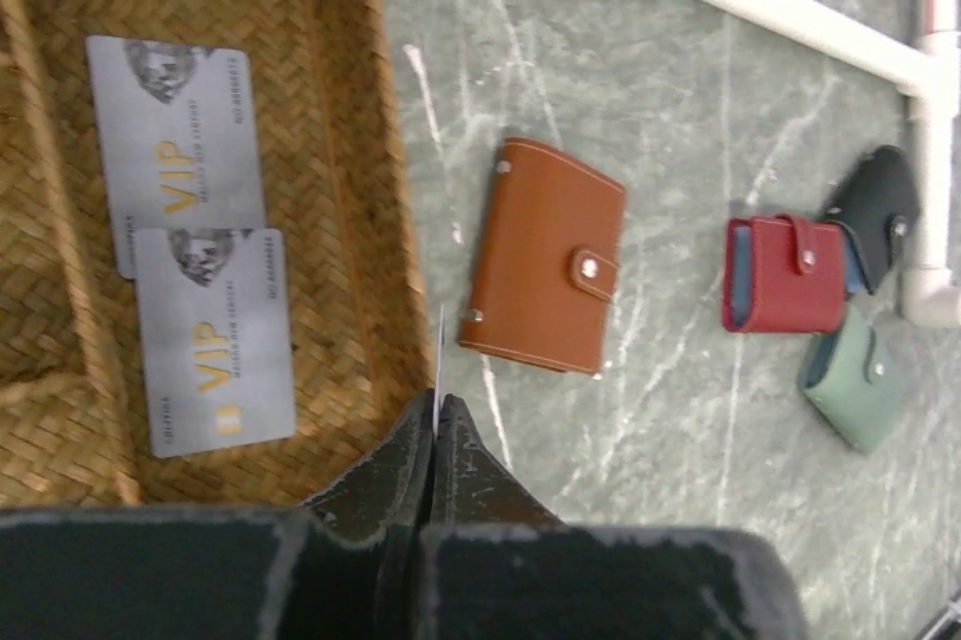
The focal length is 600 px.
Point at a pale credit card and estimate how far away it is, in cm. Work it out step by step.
Pixel: (213, 312)
Edges: (207, 231), (224, 446)
Size in the image = √((224 - 207)² + (446 - 231)²) = 216 px
Actual size ≈ 8.4 cm
Depth = focal length · actual size / size in the image = 600 · 8.4 / 216 = 23.3 cm
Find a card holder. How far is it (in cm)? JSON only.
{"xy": [850, 373], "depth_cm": 44.1}
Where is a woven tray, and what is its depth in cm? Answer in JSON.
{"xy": [31, 232], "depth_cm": 20.2}
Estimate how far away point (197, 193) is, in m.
0.226
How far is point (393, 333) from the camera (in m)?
0.241
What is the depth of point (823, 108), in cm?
44.0
